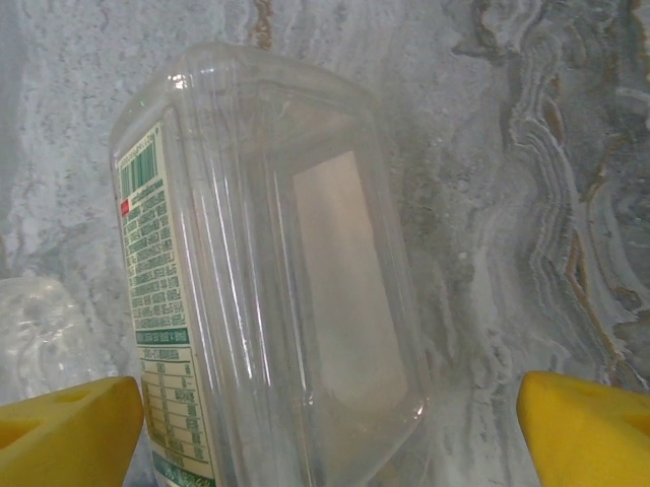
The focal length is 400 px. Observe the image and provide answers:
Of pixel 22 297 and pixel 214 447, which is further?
pixel 22 297

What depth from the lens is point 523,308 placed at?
0.435ft

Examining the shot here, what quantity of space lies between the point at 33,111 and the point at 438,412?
0.179 meters

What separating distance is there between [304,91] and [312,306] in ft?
0.240

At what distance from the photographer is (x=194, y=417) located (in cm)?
8.1

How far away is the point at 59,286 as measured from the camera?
5.46 inches

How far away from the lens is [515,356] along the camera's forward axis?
132 mm

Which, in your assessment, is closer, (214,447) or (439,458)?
(214,447)

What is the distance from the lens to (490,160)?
0.137m

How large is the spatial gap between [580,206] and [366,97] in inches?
3.26

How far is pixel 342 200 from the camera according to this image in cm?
13.7

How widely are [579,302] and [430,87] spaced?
0.090m

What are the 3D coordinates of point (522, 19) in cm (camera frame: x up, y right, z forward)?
(8.0, 7.0, 14.0)

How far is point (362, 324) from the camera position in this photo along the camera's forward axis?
0.438 feet

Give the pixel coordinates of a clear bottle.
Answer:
[275,305]

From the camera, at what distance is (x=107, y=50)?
14.5 centimetres

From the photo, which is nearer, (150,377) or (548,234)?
(150,377)

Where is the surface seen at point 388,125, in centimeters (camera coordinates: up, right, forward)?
(4.2, 2.2, 13.9)
